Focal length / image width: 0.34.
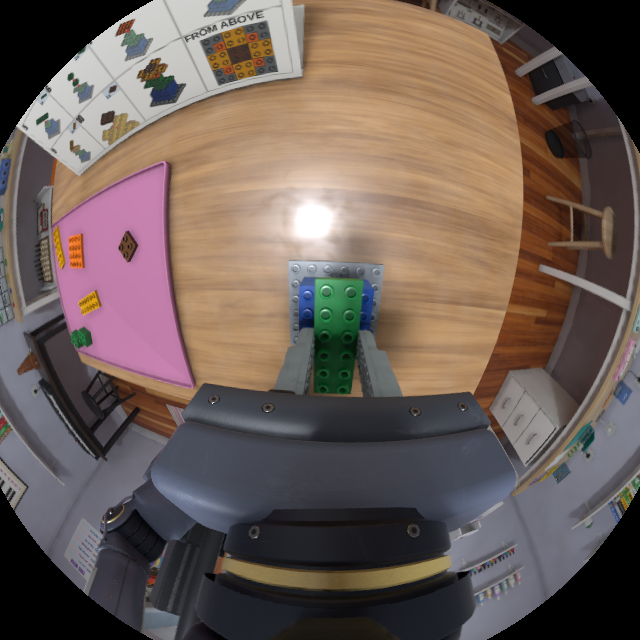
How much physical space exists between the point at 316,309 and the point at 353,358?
47 mm

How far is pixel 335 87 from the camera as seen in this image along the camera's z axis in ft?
0.441

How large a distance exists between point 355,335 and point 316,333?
0.028m

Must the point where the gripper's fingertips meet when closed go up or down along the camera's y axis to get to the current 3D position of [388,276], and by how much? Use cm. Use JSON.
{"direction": "up", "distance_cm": 6.1}

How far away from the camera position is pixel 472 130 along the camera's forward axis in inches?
5.39

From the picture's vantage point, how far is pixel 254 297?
0.233 m

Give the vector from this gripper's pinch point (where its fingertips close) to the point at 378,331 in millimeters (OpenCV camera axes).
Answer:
(55, -3, 79)

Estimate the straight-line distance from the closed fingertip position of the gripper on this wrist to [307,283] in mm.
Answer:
58

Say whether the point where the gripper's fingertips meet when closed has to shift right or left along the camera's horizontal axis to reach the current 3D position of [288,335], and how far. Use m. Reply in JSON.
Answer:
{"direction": "left", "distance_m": 0.048}

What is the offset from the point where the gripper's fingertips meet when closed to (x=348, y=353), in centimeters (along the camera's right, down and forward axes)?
(0.9, 0.8, -0.8)

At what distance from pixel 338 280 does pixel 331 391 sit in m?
0.092

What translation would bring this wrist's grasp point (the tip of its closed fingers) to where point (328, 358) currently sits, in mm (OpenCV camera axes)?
(-6, 12, -6)

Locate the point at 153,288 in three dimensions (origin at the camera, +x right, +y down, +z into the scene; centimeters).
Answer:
(-22.3, -4.2, 23.0)

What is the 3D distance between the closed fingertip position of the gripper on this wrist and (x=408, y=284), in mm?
113

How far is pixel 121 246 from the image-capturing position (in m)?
0.197

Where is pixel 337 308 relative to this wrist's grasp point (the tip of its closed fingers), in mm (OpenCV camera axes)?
(0, -23, -16)

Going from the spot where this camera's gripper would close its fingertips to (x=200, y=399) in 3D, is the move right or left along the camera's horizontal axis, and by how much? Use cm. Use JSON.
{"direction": "left", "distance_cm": 5.5}

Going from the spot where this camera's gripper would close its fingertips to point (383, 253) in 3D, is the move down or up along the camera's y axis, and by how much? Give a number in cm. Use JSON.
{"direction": "up", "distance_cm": 8.3}

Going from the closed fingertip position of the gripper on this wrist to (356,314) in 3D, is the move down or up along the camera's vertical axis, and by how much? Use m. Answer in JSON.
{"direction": "up", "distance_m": 0.019}

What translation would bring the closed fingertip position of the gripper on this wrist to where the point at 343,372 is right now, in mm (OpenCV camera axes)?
(7, 25, 3)
